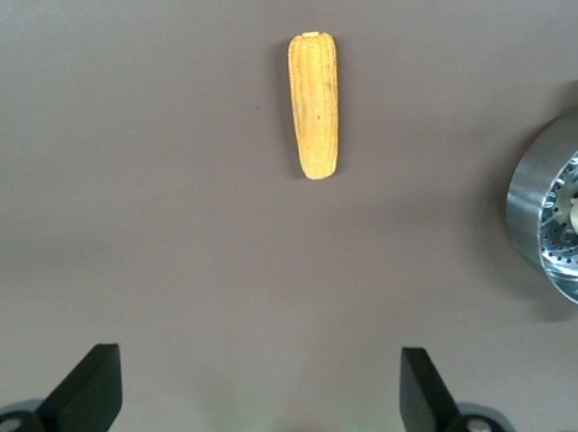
sideways move to the corn at pixel column 311, row 51 (cm) = 2.9 right
TCP advance needed to reach the corn at pixel column 311, row 51 (cm) = 33.3
vertical end effector jog to the corn at pixel column 311, row 51 in wrist frame (cm) = 15.7 up
